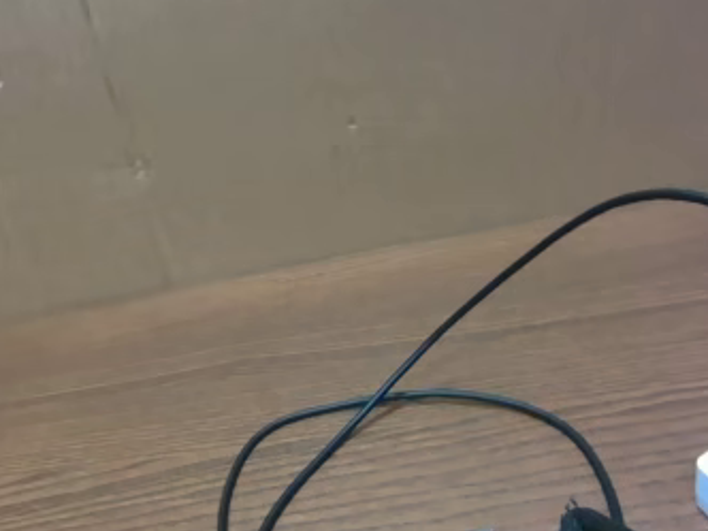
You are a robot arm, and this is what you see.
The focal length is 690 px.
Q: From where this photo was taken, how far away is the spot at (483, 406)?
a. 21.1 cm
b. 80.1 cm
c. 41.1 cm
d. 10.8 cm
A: c.
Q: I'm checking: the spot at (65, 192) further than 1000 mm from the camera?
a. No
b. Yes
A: a.
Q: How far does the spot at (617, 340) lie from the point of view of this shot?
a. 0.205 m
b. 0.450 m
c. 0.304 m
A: b.
